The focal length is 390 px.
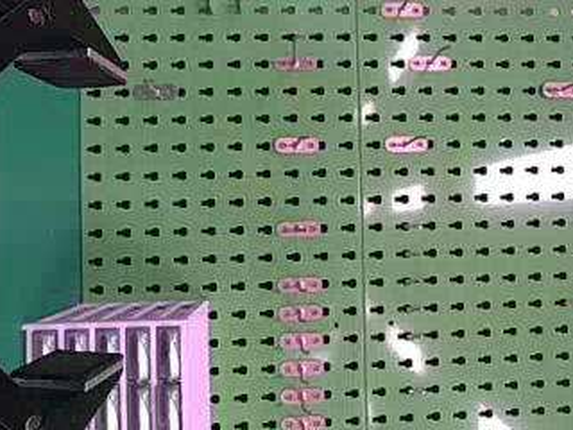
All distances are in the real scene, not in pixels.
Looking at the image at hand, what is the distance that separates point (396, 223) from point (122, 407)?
510 millimetres

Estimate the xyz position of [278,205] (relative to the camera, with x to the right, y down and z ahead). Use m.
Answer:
(-0.013, -0.017, 0.687)

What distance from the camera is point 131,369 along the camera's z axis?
53.2 centimetres

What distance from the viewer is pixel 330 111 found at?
0.69 m

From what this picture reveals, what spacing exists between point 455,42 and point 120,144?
0.63 m

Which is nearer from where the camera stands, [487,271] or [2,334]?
[2,334]

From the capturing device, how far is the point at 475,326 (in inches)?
26.81

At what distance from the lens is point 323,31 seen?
27.33 inches

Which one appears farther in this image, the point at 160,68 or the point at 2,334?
the point at 160,68

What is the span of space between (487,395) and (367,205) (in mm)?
409

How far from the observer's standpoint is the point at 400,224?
0.70 metres

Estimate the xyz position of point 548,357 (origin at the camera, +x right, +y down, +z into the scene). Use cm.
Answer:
(48.2, 26.2, 67.9)

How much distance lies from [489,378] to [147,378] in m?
0.58

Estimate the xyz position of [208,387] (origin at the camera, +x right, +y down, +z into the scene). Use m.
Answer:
(-0.131, 0.293, 0.656)

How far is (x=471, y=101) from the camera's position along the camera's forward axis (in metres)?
0.69

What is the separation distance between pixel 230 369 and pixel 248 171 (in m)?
0.35

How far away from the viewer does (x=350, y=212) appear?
686 mm

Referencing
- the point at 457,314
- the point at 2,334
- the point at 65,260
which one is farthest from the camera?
the point at 457,314

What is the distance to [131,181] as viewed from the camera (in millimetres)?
689

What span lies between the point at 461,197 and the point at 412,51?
282 mm

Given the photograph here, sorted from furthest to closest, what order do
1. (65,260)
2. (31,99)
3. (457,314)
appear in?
(457,314), (65,260), (31,99)

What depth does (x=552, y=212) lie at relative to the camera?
685 millimetres

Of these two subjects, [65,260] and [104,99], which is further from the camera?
[104,99]
